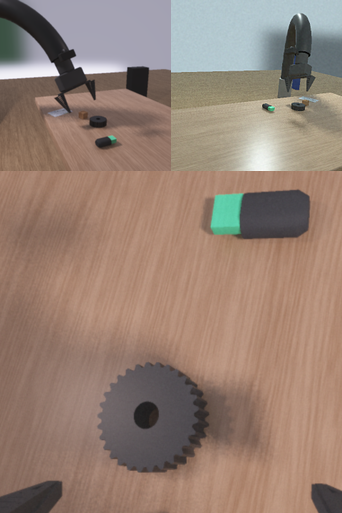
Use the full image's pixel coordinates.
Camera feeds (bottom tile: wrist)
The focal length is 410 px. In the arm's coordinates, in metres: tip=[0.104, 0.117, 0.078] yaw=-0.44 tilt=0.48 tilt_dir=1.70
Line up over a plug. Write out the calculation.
Plug: at (262, 214)
Where the gripper would land: (225, 485)
Offset right in the picture ≈ 0.026 m
Offset up in the picture ≈ 0.146 m
Picture right, in the arm's axes = (cos(yaw), sin(yaw)) = (cos(-0.44), sin(-0.44)) = (0.905, -0.426)
Picture up, in the arm's axes = (-sin(yaw), cos(yaw)) = (0.426, 0.905)
Move = offset right · picture right + offset up · picture up = 0.026 · (0.905, -0.426) + 0.146 · (0.426, 0.905) = (0.086, 0.121) m
Goal = tip + move = (0.104, 0.117) + (0.086, 0.121) = (0.190, 0.238) m
Distance to move = √(0.086² + 0.121²) = 0.148 m
Lined up before moving (within 0.02 m)? 0.148 ≥ 0.02, so no
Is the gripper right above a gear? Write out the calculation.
Gear: at (136, 411)
Where the gripper would land: (225, 485)
Offset right in the picture ≈ -0.045 m
Offset up in the picture ≈ 0.037 m
Picture right, in the arm's axes = (cos(yaw), sin(yaw)) = (cos(-0.44), sin(-0.44)) = (0.905, -0.426)
Picture up, in the arm's axes = (-sin(yaw), cos(yaw)) = (0.426, 0.905)
Move = offset right · picture right + offset up · picture up = -0.045 · (0.905, -0.426) + 0.037 · (0.426, 0.905) = (-0.025, 0.053) m
Goal = tip + move = (0.104, 0.117) + (-0.025, 0.053) = (0.079, 0.170) m
Distance to move = √((-0.025)² + 0.053²) = 0.059 m
Lined up (within 0.02 m)? 0.059 ≥ 0.02, so no
